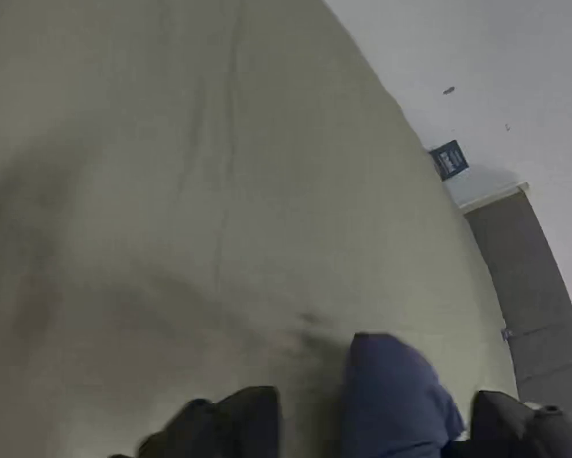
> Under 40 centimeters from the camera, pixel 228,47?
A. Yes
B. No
A
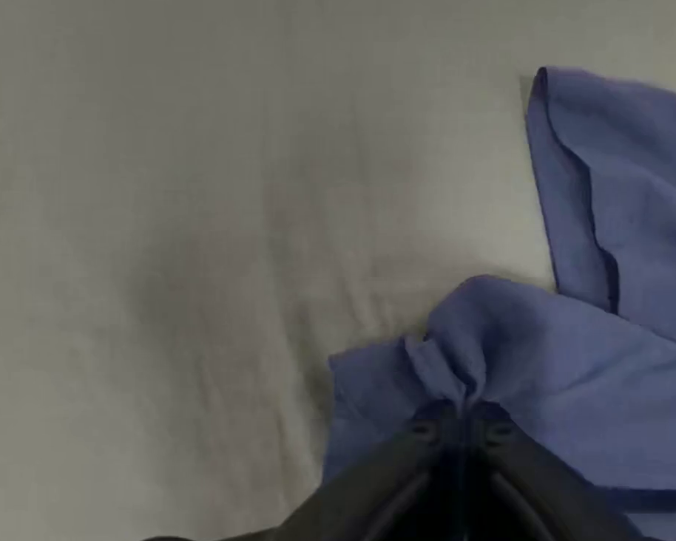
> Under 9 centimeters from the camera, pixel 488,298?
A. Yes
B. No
B
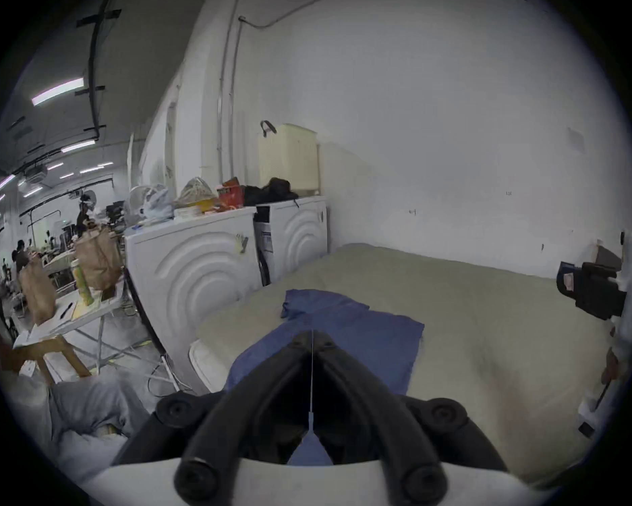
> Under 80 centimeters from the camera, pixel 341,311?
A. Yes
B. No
A
